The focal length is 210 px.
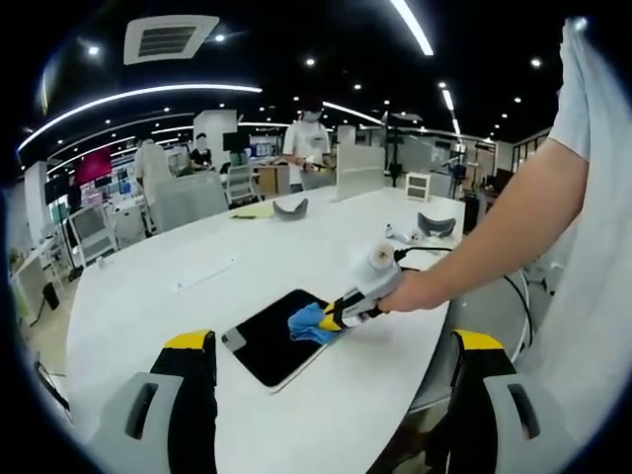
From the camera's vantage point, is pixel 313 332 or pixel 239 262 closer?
pixel 313 332

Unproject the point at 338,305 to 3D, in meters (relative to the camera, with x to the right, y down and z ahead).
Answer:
(0.017, 0.116, 0.371)

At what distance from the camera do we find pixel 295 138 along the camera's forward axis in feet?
5.550

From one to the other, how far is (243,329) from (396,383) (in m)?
0.303

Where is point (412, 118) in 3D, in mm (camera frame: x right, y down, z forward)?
(2413, -3555, 4954)

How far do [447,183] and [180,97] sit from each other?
6833mm

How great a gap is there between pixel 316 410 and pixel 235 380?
0.461 ft

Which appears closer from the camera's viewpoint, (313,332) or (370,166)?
(313,332)

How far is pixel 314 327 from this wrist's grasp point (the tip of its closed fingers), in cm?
26.6

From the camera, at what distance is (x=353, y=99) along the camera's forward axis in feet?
15.196

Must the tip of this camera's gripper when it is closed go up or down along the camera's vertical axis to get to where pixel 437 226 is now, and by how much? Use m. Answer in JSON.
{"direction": "up", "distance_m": 0.118}

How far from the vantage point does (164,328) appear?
33.4 cm

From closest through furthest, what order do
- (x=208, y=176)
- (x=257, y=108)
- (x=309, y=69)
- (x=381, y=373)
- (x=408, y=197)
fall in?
1. (x=381, y=373)
2. (x=208, y=176)
3. (x=408, y=197)
4. (x=309, y=69)
5. (x=257, y=108)

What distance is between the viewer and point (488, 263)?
198 millimetres

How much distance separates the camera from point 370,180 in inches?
64.26

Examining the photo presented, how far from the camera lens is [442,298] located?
0.262m

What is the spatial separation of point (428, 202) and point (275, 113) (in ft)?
18.781

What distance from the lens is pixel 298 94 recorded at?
4450mm

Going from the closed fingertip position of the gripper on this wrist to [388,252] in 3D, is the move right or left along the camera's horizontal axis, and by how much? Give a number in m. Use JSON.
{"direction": "right", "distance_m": 0.084}

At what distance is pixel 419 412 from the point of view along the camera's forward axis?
0.220m

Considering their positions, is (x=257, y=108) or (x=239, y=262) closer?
(x=239, y=262)

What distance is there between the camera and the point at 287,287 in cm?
51.4

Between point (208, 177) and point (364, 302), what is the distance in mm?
1205

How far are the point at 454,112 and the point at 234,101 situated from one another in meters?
6.013

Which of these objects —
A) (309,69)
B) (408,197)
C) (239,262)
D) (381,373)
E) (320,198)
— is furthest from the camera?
(309,69)

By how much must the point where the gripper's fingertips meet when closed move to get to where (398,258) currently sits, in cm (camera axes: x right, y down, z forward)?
(10.8, -2.6, 17.9)

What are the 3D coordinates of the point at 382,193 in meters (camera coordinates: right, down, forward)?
(0.446, -0.405, 1.663)
